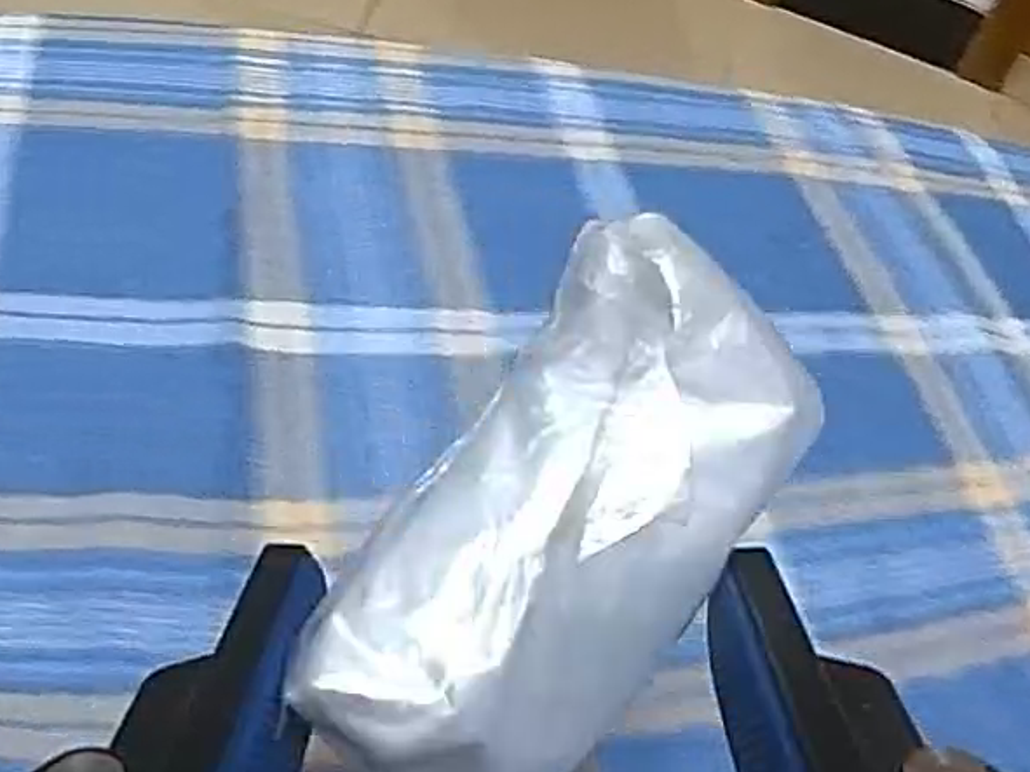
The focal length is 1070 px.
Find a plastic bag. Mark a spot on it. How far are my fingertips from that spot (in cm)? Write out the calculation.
Where the fingertips would meet: at (527, 577), depth ≈ 13.1 cm
Plastic bag: at (518, 596), depth ≈ 9.7 cm
Ahead = object depth - fingertip depth = 9.7 - 13.1 = -3.4 cm
Right of the fingertips ≈ -0.1 cm
Down from the fingertips ≈ -0.7 cm
Distance = √(ahead² + right² + down²) = √((-3.4)² + (-0.1)² + (-0.7)²) = 3.5 cm
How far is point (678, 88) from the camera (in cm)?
31.6
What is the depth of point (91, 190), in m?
0.22
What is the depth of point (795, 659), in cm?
9.1
